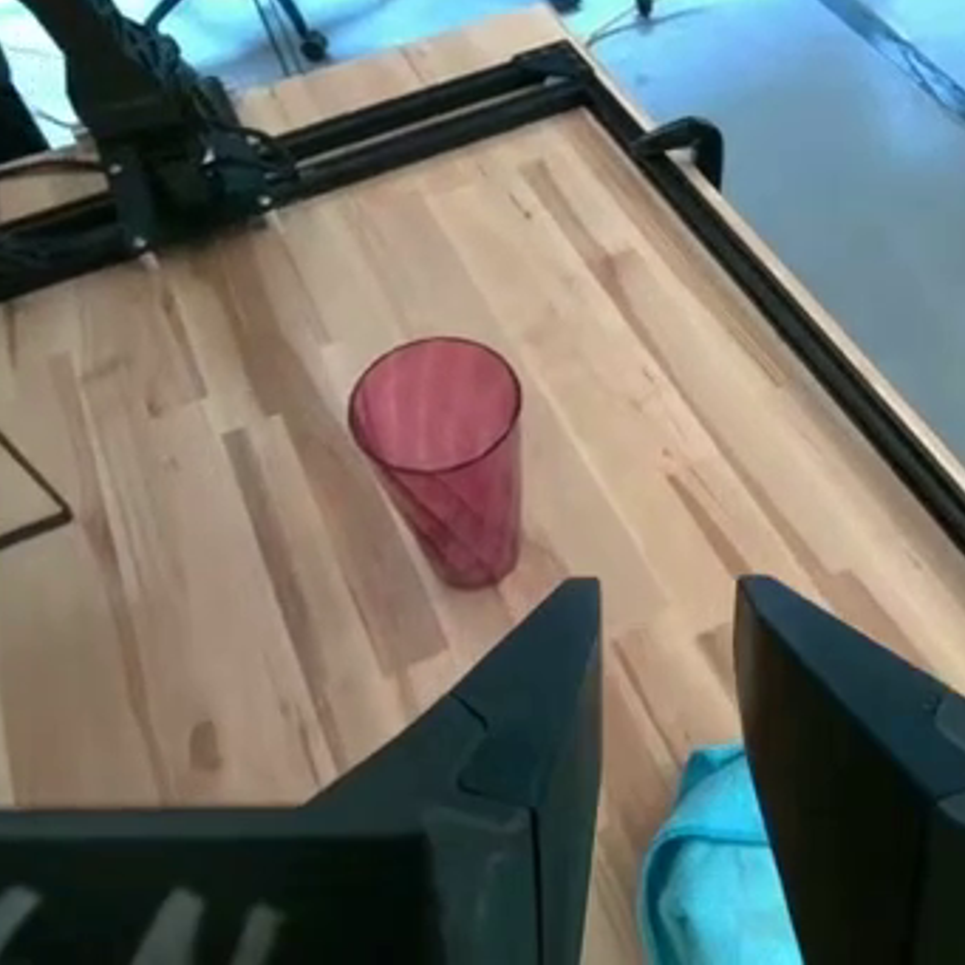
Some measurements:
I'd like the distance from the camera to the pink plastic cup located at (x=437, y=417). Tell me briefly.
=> Maybe 52.9 centimetres.
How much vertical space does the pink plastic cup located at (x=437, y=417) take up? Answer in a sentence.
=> I'd say 15.4 centimetres.
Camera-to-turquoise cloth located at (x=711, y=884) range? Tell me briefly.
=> Roughly 44.6 centimetres.
